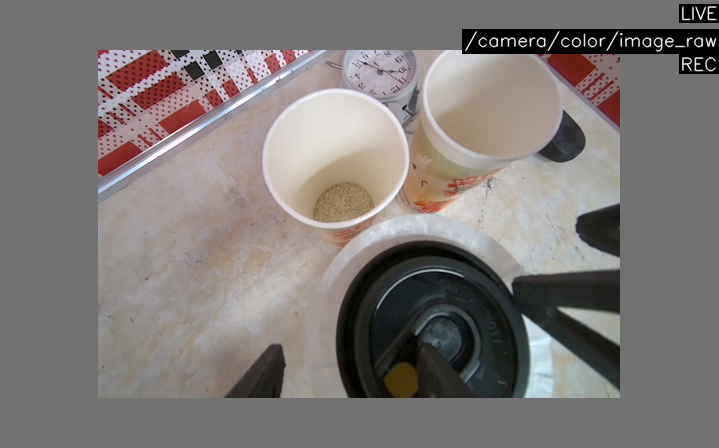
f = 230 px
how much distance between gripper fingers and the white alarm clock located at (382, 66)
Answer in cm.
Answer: Roughly 33.6 centimeters.
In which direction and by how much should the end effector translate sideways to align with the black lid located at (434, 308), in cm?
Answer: 3.7 centimeters to the right, more or less.
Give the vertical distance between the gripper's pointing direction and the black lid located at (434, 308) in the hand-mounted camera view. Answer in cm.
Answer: Move 1.5 centimeters up.
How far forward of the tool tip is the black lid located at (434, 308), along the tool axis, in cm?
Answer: Roughly 1.1 centimeters ahead of the tips.
